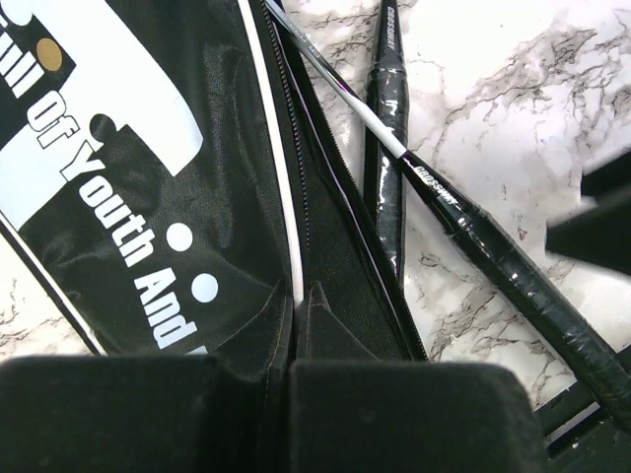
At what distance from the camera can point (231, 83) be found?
6.40 inches

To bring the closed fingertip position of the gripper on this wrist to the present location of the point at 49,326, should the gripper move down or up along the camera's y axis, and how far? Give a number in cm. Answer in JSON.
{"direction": "down", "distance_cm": 2.5}

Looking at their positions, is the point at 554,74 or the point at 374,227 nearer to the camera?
the point at 374,227

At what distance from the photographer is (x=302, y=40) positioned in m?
0.197

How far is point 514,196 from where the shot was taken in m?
0.250

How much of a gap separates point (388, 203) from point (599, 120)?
0.181m

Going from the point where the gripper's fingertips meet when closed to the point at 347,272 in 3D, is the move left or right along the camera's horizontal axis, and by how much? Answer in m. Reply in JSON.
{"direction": "right", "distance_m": 0.021}

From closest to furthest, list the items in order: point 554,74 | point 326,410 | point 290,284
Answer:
1. point 326,410
2. point 290,284
3. point 554,74

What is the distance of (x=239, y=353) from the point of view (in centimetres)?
8.1

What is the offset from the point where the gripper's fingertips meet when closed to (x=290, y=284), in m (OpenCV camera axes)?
(-0.003, -0.004, -0.014)

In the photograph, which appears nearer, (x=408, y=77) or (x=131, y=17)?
(x=131, y=17)

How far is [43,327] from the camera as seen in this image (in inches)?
7.59

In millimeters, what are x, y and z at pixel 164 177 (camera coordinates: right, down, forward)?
(-68, -28, 170)

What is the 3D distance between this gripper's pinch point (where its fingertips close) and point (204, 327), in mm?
52

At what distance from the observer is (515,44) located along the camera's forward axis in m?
0.253

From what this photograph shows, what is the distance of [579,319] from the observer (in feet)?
0.677

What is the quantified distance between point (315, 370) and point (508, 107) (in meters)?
0.269

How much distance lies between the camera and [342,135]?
0.744 feet

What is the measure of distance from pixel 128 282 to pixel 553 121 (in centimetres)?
27.7

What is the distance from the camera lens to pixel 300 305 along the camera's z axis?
0.117m

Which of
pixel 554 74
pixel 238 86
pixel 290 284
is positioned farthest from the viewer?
pixel 554 74

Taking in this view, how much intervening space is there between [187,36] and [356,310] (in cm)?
14.3

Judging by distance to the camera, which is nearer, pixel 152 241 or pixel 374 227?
pixel 152 241

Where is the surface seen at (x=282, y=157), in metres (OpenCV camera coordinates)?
(-0.011, -0.026, 0.120)

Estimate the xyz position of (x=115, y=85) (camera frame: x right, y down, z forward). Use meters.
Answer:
(-0.088, -0.068, 0.166)

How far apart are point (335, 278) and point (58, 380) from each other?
15.8 centimetres

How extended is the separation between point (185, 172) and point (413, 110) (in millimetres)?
144
